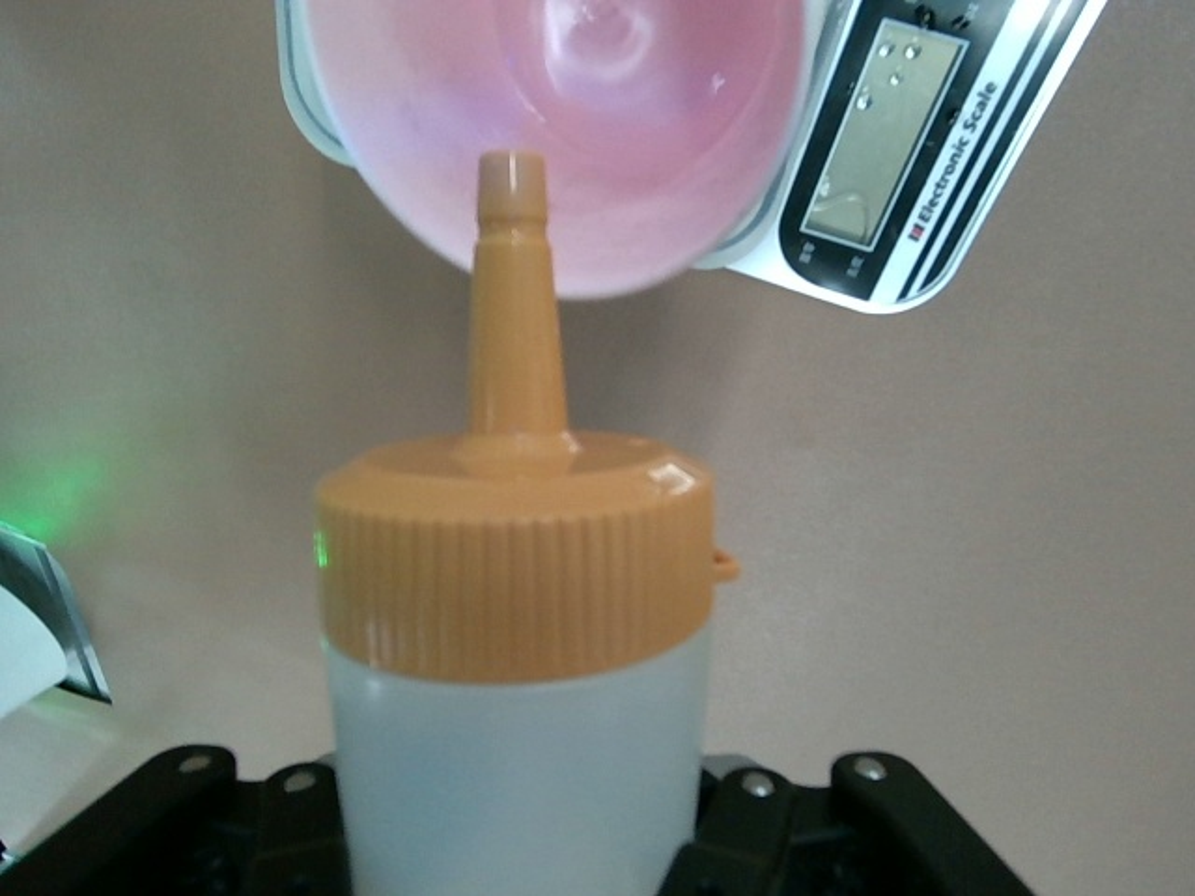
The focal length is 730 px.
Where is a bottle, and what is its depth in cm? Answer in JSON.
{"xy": [520, 568], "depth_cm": 7.5}
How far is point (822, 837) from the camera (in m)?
0.099
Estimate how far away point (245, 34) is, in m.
0.238
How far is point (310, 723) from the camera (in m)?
0.503
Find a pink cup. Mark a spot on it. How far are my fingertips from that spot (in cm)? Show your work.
Where the fingertips would meet: at (554, 714), depth ≈ 16.4 cm
Pink cup: at (658, 107), depth ≈ 17.7 cm
Forward = object depth - fingertip depth = 17.7 - 16.4 = 1.3 cm
Right of the fingertips ≈ 2.5 cm
Down from the fingertips ≈ -14.5 cm
Total distance = √(forward² + right² + down²) = √(1.3² + 2.5² + (-14.5)²) = 14.8 cm
